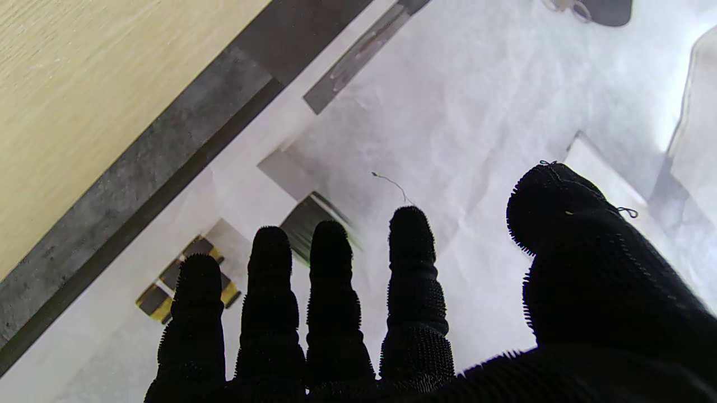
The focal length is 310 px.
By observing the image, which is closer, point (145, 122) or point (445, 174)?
point (145, 122)

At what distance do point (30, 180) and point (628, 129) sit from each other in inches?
35.18

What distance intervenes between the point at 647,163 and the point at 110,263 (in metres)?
0.909

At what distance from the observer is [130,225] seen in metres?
0.381

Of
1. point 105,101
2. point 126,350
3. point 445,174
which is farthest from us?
point 445,174

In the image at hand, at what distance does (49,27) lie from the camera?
7.32 inches

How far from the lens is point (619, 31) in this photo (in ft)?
2.019

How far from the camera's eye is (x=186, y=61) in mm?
358

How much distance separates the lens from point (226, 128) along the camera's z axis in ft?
1.359

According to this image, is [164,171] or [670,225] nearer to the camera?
[164,171]

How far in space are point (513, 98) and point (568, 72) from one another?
5.70 inches

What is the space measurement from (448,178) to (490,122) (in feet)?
0.417

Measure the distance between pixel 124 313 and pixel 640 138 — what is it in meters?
0.907

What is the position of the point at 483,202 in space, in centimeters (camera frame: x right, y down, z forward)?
(21.8, -0.2, 48.8)

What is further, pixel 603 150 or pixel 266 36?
pixel 603 150

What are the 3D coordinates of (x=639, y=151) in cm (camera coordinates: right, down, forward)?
(56.4, -10.1, 58.1)

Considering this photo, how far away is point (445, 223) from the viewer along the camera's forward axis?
0.470m

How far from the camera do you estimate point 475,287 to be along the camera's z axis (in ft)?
1.541

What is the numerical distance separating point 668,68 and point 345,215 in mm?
776

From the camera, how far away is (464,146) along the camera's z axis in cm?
49.0

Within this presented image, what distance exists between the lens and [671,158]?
1.969 feet

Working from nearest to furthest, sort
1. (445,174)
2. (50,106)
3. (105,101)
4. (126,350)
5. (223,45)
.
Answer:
(50,106) < (105,101) < (126,350) < (223,45) < (445,174)

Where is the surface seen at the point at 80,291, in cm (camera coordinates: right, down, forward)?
(-31.8, 10.5, 36.2)
